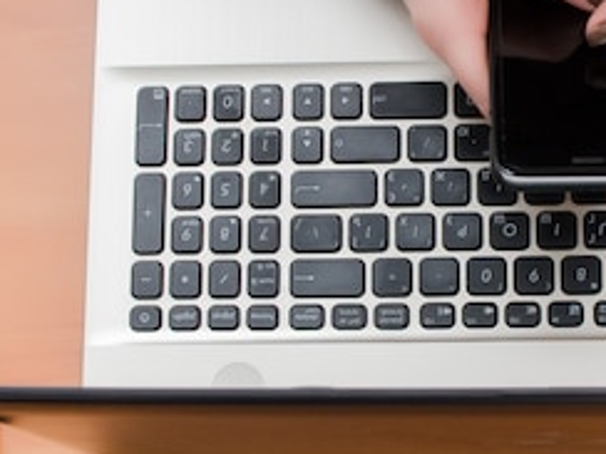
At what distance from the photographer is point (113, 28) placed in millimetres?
643

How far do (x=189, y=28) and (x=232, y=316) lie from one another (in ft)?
0.46

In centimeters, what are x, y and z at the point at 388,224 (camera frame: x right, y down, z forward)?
(4, 0, 61)

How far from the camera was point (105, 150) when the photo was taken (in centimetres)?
63

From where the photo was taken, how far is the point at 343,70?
0.63 metres

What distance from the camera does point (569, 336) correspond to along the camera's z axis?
60cm

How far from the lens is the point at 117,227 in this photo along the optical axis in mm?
622

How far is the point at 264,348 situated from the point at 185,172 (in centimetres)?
9

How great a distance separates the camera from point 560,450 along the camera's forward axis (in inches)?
23.4

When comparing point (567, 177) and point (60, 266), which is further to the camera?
point (60, 266)

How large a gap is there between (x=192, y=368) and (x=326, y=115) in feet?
0.44

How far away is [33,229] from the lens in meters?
0.68

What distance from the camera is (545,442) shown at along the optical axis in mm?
560

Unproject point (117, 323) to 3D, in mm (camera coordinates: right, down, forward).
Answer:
(-86, 45, 618)

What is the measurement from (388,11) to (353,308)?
0.15 metres

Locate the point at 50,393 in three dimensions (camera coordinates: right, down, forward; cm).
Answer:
(-8, 5, 43)

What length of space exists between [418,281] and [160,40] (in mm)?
171

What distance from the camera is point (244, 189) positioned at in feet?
2.03

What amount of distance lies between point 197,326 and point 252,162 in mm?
81
